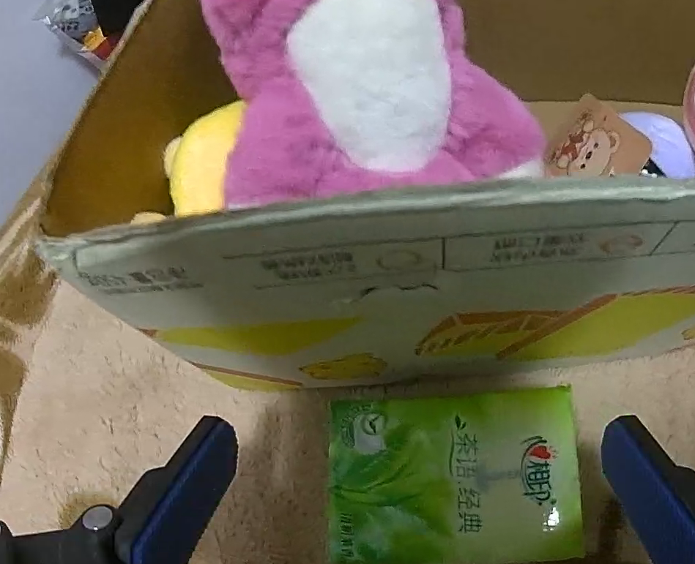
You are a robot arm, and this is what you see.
Q1. Point to the cardboard box.
A1. (484, 283)

Q2. closer one? the spot at pixel (266, 164) / the spot at pixel (463, 240)
A2. The spot at pixel (463, 240) is nearer the lens.

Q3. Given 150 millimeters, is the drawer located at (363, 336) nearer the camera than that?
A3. The camera can't see the drawer from here.

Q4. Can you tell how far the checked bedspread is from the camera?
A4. I don't see a checked bedspread.

Q5. If I drew a straight line from the spot at pixel (521, 262) to the spot at pixel (395, 295), how long would it be?
A5. They're about 26 millimeters apart.

Q6. From the camera, how far is the yellow plush?
A6. I'd say 113 millimeters.

Q7. At which pixel can you see a pink plush, and how far away, in mm?
A7. (354, 64), 84 millimeters

